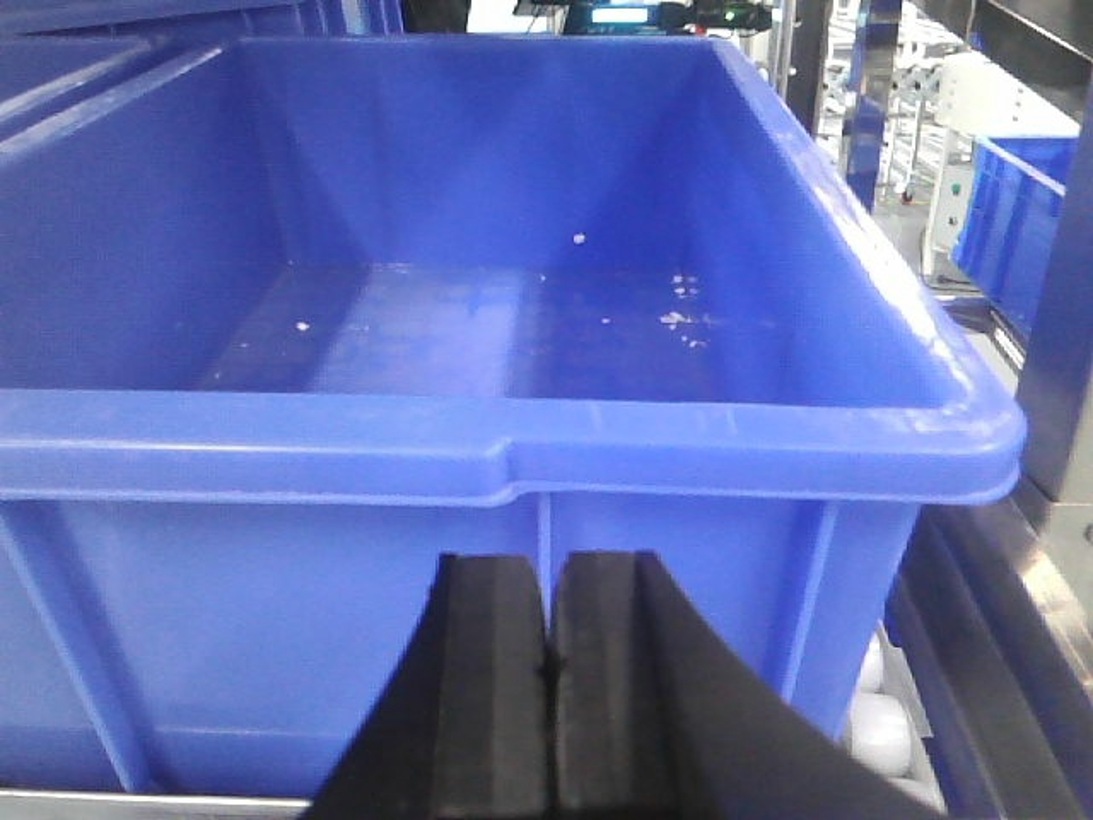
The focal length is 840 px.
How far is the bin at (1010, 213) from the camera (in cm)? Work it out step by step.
True span ≈ 19.0 cm
Opposite edges: (991, 300), (1027, 138)
Span in pixels = sqrt((1027 - 991)^2 + (300 - 138)^2) = 166 px
Depth = focal length * true span / span in pixels = 840 * 19.0 / 166 = 96.1 cm
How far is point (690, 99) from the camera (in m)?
0.586
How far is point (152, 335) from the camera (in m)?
0.463
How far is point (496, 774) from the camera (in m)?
0.073
